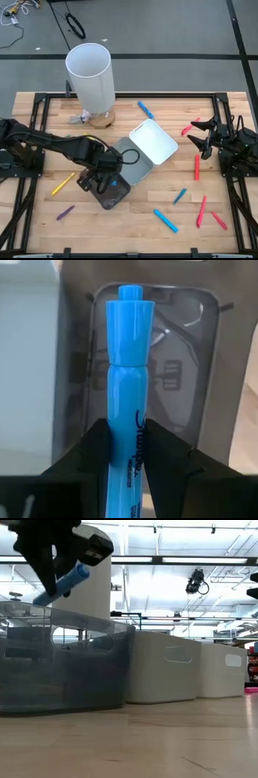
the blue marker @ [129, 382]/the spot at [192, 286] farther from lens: the spot at [192, 286]
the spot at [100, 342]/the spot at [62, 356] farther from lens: the spot at [100, 342]
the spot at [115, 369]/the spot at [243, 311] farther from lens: the spot at [243, 311]
